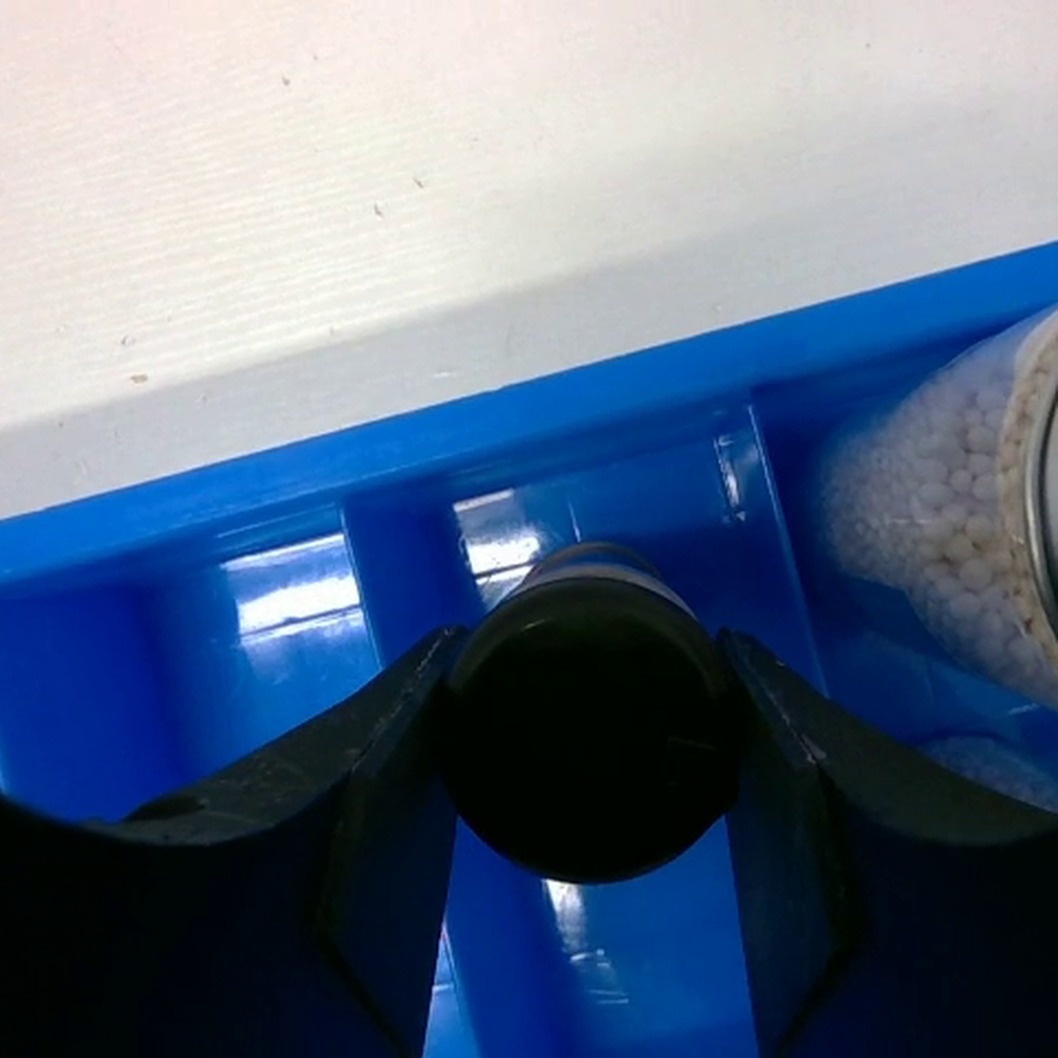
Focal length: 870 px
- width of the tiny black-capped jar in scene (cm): 4.1
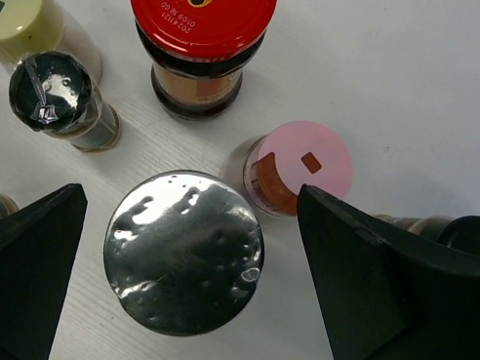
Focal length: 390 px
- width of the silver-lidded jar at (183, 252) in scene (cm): 5.4
